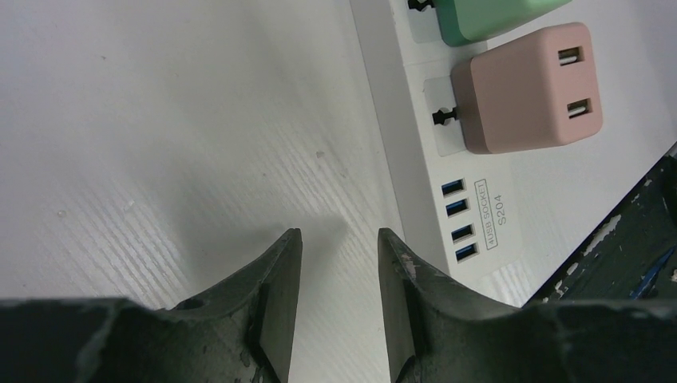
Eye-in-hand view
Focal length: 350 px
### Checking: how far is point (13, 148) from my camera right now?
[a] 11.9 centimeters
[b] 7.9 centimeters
[a] 11.9 centimeters

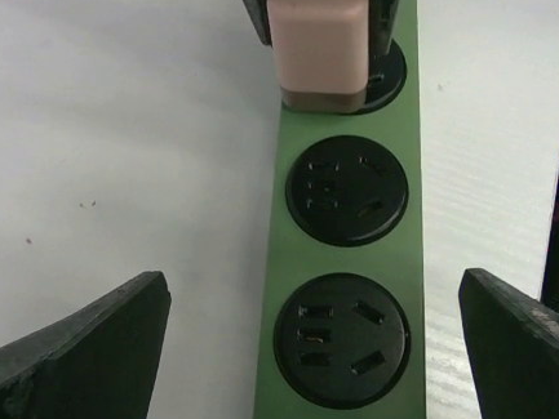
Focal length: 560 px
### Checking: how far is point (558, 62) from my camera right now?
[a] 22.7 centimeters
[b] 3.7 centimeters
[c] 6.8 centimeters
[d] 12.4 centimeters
[a] 22.7 centimeters

